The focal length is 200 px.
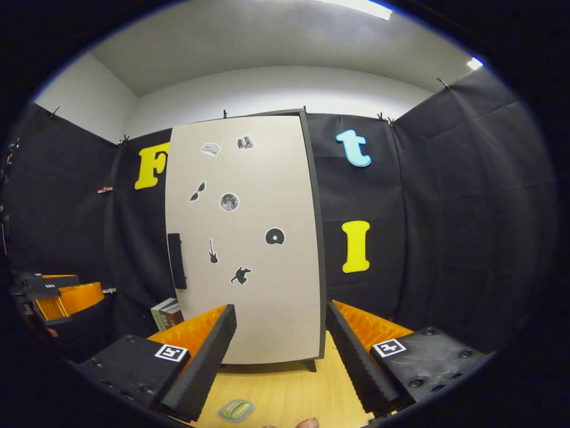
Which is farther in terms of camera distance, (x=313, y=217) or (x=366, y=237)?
(x=366, y=237)

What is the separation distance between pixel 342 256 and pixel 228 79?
1.523m

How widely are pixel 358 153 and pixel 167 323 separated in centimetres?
130.0

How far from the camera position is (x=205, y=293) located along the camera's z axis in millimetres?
383

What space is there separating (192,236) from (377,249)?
0.950 m

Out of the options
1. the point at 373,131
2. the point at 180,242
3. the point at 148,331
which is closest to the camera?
the point at 180,242

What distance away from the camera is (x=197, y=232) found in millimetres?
393

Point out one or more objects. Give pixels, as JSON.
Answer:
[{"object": "pale wooden desk", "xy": [286, 392]}]

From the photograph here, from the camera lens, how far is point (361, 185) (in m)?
0.980

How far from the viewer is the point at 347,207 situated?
3.190 feet

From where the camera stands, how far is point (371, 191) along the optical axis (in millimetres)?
988

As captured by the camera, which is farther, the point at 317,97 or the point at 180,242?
the point at 317,97

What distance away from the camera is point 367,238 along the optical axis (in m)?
0.968

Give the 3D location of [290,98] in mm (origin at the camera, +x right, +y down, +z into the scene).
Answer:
(44, -853, 1036)

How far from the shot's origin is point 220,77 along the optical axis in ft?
3.254

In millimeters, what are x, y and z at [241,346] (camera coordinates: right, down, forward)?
(-107, 389, 373)

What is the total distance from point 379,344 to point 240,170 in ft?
1.388

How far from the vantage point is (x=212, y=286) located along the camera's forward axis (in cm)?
38.8
